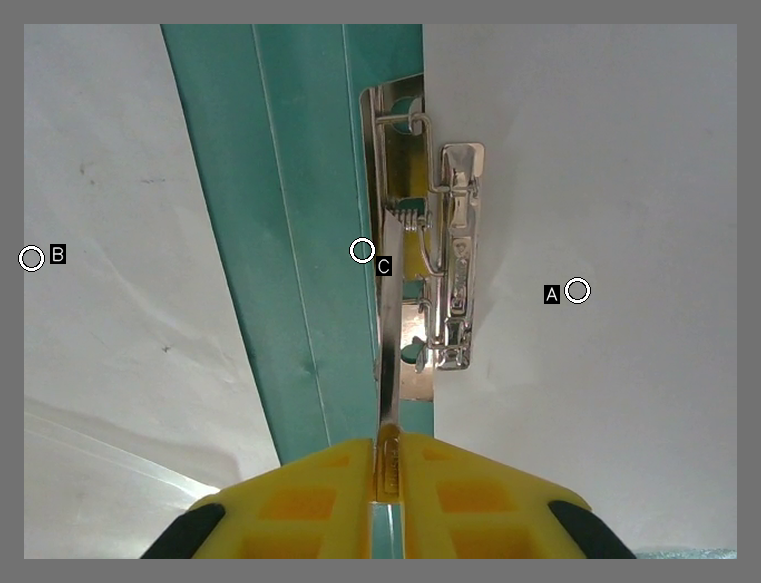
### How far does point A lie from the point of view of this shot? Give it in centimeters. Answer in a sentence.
It's about 12.9 centimeters away.

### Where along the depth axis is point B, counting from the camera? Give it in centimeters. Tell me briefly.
12.7 centimeters from the camera.

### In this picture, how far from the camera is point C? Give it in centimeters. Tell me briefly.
Looks like 12.1 centimeters.

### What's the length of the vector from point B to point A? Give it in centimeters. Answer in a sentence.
I get 16.2 centimeters.

